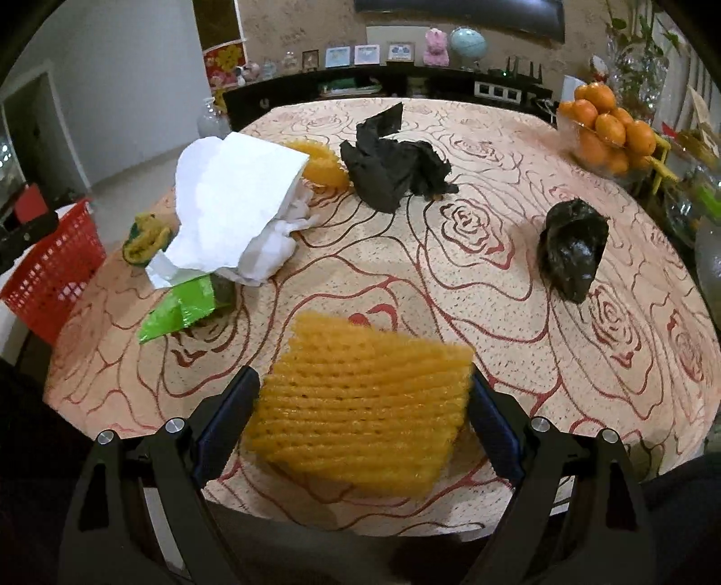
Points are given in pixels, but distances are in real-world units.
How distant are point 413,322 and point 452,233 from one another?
0.081m

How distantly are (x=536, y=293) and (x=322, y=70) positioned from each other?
55.77 inches

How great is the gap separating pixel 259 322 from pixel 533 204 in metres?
0.240

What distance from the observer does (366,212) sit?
0.672 feet

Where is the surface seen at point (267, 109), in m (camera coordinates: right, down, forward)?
(-0.470, -0.977, 1.159)

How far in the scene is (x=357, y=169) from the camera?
0.177 m

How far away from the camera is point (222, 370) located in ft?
0.418

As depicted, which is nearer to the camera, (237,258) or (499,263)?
(237,258)

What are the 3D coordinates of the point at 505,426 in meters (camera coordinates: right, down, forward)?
(0.045, 0.040, 0.070)

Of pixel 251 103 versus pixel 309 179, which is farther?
pixel 251 103

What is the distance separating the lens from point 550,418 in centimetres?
9.6

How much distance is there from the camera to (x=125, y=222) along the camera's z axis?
3.890 ft

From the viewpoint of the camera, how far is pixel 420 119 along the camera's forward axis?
1.252 feet

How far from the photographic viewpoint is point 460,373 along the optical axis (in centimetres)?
9.4

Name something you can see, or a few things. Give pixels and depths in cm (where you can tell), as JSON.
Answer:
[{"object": "rose-patterned table", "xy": [518, 148], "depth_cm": 30.1}, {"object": "yellow foam net", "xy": [361, 400]}, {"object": "green wrapper", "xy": [180, 306], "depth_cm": 11.7}]

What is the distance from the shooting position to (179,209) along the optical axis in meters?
0.162

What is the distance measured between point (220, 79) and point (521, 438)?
7.248 ft

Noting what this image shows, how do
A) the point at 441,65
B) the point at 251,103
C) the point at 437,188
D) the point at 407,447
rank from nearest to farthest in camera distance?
the point at 407,447 → the point at 437,188 → the point at 441,65 → the point at 251,103
